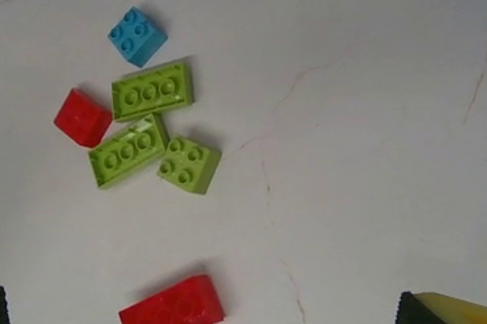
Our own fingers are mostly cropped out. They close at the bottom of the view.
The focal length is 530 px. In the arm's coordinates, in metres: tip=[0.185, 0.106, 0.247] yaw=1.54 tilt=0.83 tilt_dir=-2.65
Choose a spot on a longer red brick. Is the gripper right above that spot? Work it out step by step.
Longer red brick: at (171, 313)
Spot straight below the gripper: (397, 272)
Gap right in the image: about -0.137 m
Gap up in the image: about -0.029 m
Image right, in the arm's axes = (cos(yaw), sin(yaw)) = (cos(1.54), sin(1.54)) = (0.031, 1.000)
Image up, in the arm's axes = (-sin(yaw), cos(yaw)) = (-1.000, 0.031)
Move = gap right * image right + gap up * image up = -0.137 * (0.031, 1.000) + (-0.029) * (-1.000, 0.031) = (0.025, -0.138) m
New position = tip + move = (0.185, 0.106) + (0.025, -0.138) = (0.210, -0.032) m
Distance to move = sqrt(0.025^2 + (-0.138)^2) = 0.140 m
Lined up (within 0.02 m)? 0.140 >= 0.02, so no
